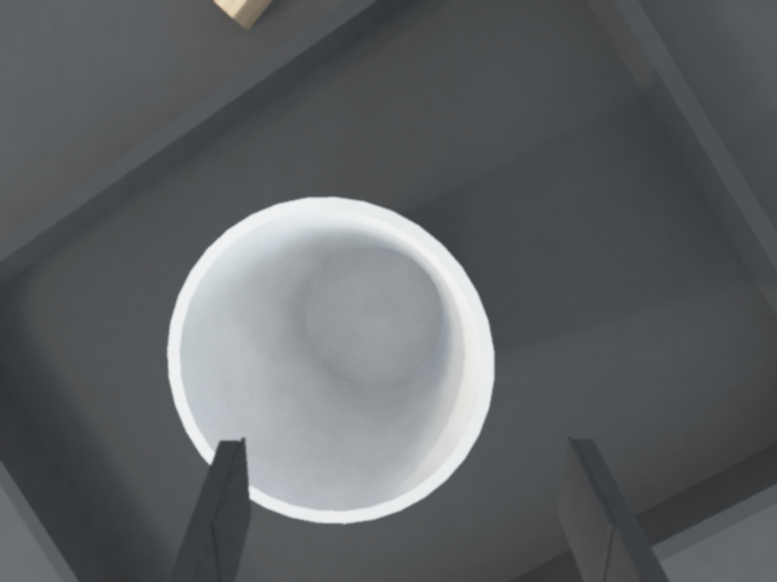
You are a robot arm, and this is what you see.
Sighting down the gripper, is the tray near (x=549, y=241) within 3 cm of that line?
no
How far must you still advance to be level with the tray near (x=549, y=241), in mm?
145 mm
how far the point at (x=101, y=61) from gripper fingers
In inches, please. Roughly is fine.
9 in
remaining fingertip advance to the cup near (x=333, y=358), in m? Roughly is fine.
0.14 m
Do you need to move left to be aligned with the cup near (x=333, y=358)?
yes
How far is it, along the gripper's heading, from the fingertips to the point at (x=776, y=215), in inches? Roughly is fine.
6 in
